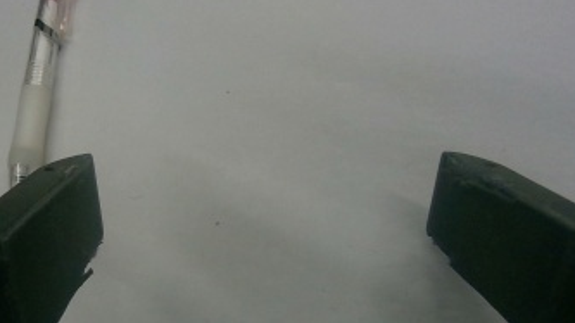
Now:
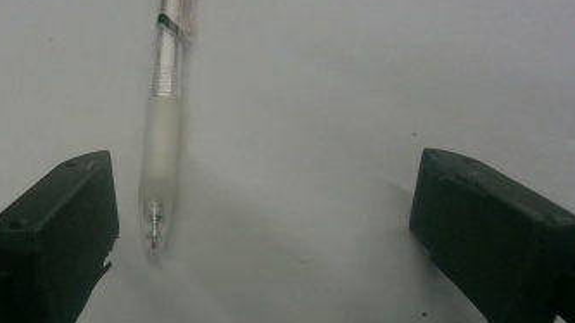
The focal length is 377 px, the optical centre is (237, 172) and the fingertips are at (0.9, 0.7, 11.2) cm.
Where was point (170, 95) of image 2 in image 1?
[41, 84]
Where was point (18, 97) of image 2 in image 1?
out of view
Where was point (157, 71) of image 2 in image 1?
[31, 65]
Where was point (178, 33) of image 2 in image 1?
[53, 35]
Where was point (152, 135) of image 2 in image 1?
[22, 116]
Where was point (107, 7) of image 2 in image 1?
[1, 19]
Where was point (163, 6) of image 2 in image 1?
[39, 12]
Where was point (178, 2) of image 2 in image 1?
[55, 9]
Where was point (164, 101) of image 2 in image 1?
[36, 89]
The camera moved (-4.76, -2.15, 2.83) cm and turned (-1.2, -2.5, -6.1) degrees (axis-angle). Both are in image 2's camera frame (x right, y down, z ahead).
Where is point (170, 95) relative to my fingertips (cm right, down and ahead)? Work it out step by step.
Match in image 1: (41, 84)
Lens distortion: small
Without the rotation = (41, 84) rotated by (1.2, 2.5, 6.1) degrees = (71, 58)
Shift in x = 71 - 170 = -99 px
Pixels from centre = 71 - 237 = -166 px
Depth = (focal length · move right - pixels from centre · move ahead) / shift = (377 · (-4.76) - (-166) · 2.83) / (-99) = (-1794.52 - (-469.78)) / (-99) = -1324.74 / (-99) = 13.4 cm
Right of the camera = (x - centre x) · depth / focal length = (170 - 237) · 13.4 / 377 = -2.4 cm
Down from the camera = (y - centre y) · depth / focal length = (95 - 172) · 13.4 / 377 = -2.7 cm
Offset = (right, down, depth) - fingertips = (-2.4, -2.7, 13.4) - (0.9, 0.7, 11.2) = (-3.3, -3.4, 2.2) cm
Between the fingers? no
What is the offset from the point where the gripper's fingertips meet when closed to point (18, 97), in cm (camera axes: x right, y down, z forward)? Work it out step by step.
Match in image 1: out of view, so can't triangulate
Depth ≈ 15.8 cm
Right of the camera = (x - centre x) · depth / focal length = (18 - 237) · 15.8 / 377 = -9.2 cm
Down from the camera = (y - centre y) · depth / focal length = (97 - 172) · 15.8 / 377 = -3.1 cm
Offset = (right, down, depth) - fingertips = (-9.2, -3.1, 15.8) - (0.9, 0.7, 11.2) = (-10.1, -3.8, 4.6) cm
Between the fingers? no
